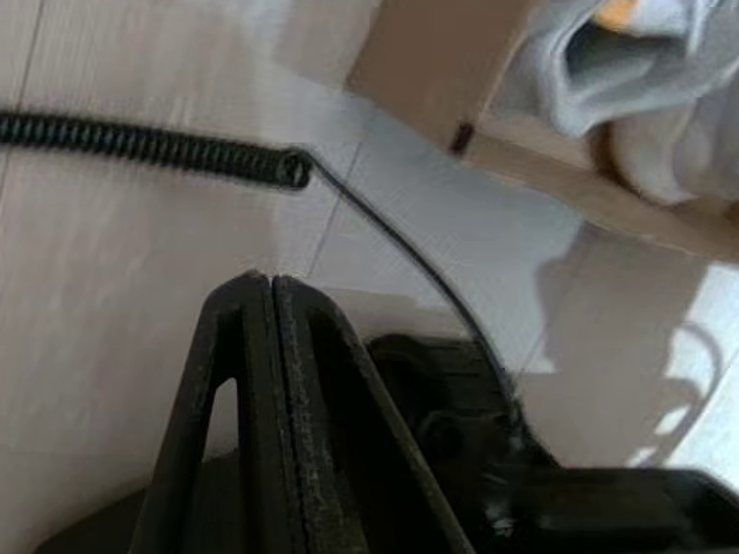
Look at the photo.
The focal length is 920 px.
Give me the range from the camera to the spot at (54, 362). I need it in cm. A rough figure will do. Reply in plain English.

In this image, the depth of the spot at (54, 362) is roughly 55 cm.

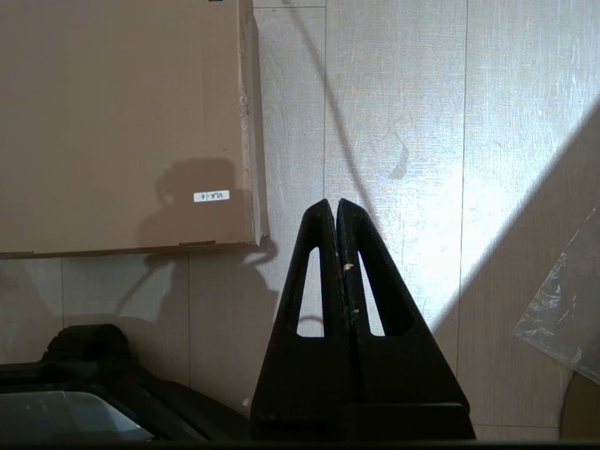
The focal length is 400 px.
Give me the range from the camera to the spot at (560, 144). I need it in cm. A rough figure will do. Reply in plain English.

In this image, the depth of the spot at (560, 144) is roughly 66 cm.

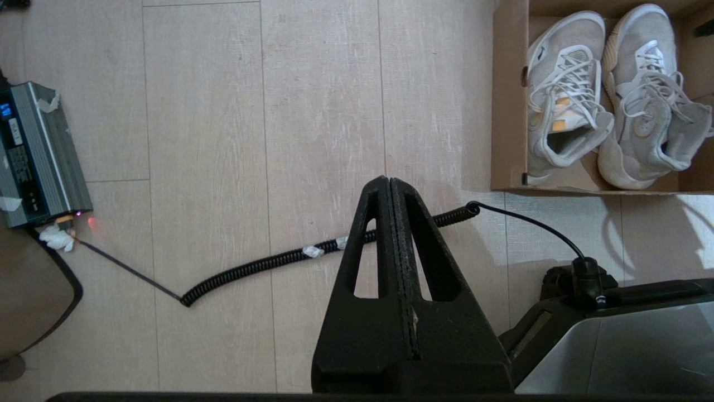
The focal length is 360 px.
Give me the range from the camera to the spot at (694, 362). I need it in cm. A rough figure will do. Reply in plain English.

In this image, the depth of the spot at (694, 362) is roughly 38 cm.

